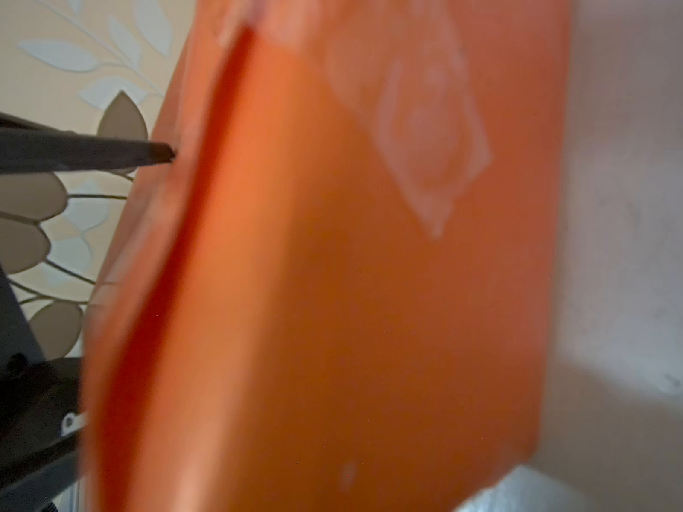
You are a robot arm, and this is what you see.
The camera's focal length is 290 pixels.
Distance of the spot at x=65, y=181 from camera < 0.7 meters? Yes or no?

Yes.

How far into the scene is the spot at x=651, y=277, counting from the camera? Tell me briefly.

0.05 meters or so.

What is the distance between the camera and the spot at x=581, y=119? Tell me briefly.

About 0.07 meters.

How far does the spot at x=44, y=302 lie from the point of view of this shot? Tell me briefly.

It's about 0.46 meters away.

